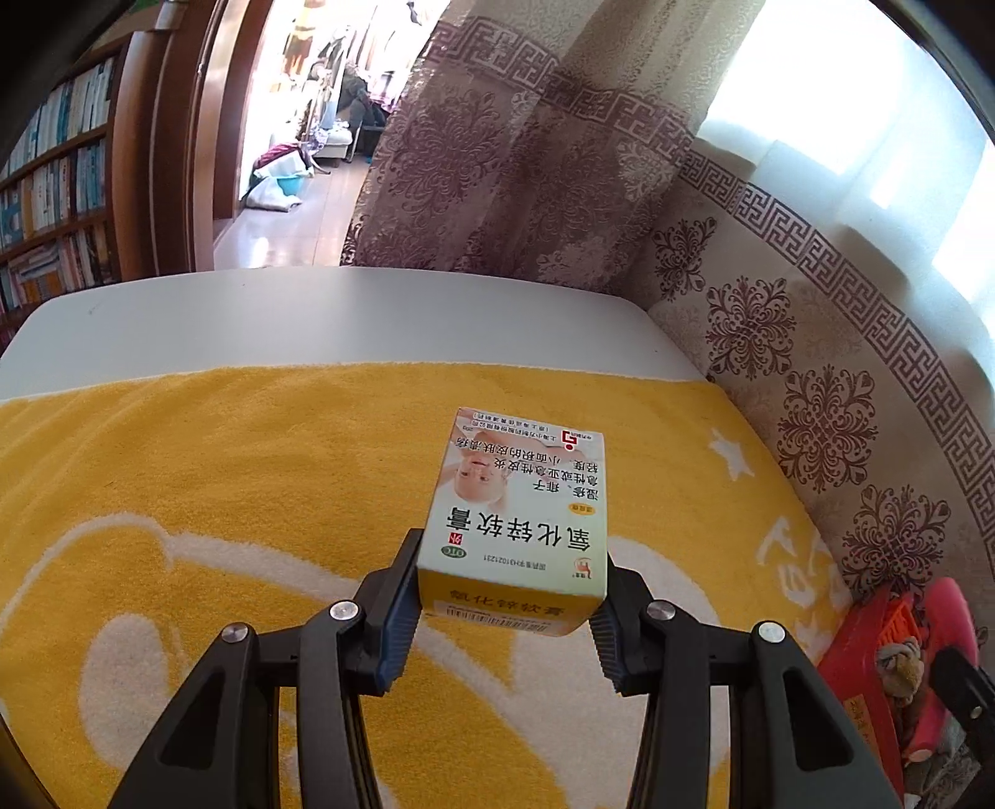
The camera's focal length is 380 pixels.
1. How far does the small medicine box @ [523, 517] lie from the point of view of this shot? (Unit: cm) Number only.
9.0
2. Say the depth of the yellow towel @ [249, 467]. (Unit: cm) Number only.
16.1
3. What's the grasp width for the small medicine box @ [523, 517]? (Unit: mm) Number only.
44
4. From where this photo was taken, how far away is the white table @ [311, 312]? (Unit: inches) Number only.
10.3
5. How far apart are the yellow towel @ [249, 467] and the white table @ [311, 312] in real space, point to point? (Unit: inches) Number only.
6.0
